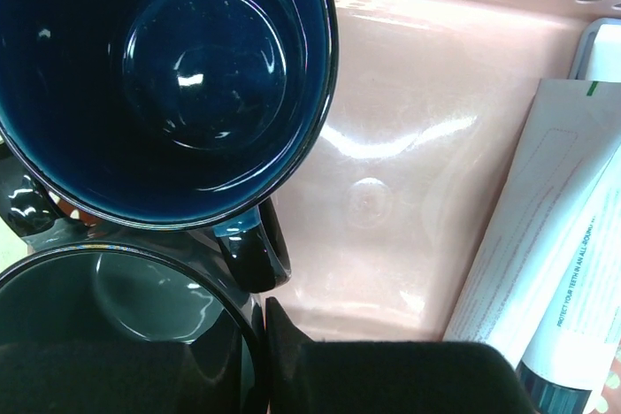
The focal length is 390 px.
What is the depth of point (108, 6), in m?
0.138
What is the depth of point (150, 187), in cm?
12.3
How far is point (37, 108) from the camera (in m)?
0.106
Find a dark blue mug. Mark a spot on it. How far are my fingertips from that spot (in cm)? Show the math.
Where the fingertips would meet: at (254, 301), depth ≈ 14.6 cm
Dark blue mug: at (158, 88), depth ≈ 16.6 cm
Ahead = object depth - fingertip depth = 16.6 - 14.6 = 2.0 cm
Right of the fingertips ≈ -4.2 cm
Down from the fingertips ≈ -8.7 cm
Straight-line distance = √(ahead² + right² + down²) = √(2.0² + (-4.2)² + (-8.7)²) = 9.9 cm
